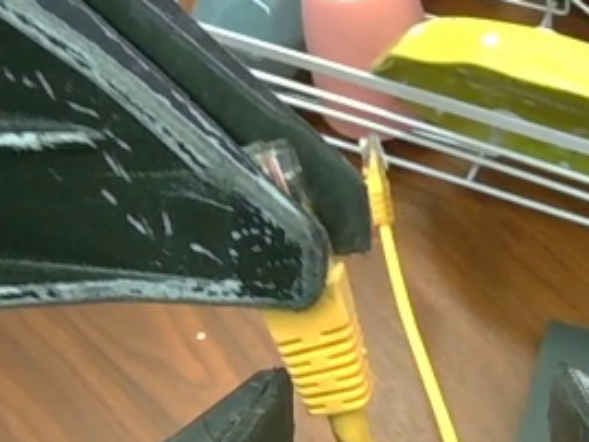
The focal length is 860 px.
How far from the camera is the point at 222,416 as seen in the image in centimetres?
11.9

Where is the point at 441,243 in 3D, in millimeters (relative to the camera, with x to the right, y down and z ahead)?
(88, 14, 510)

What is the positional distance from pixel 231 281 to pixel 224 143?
0.019 m

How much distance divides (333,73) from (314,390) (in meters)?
0.334

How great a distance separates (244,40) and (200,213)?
0.373 metres

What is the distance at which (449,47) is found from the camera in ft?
1.169

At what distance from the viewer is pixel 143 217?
125mm

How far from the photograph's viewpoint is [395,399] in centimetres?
46.7

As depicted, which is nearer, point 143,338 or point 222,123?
point 222,123

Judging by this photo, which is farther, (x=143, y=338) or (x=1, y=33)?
(x=143, y=338)

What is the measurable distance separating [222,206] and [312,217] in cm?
1.2

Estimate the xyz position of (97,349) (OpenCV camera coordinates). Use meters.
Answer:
(-0.114, 0.076, 0.525)

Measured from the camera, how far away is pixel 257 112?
0.435ft

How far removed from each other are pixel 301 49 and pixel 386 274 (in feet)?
0.464

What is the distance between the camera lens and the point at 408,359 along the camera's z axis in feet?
1.565

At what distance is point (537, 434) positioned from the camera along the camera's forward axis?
415 millimetres

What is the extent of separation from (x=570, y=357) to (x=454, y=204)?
13.0 cm

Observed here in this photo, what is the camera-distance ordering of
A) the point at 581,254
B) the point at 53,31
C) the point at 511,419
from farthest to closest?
the point at 581,254, the point at 511,419, the point at 53,31

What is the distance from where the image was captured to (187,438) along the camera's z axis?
0.109 m

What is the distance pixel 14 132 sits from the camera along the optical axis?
0.409ft

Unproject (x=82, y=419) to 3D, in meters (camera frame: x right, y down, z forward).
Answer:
(-0.119, 0.113, 0.504)

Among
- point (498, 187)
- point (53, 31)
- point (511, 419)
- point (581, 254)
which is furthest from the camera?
point (498, 187)

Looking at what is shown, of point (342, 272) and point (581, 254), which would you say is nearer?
point (342, 272)
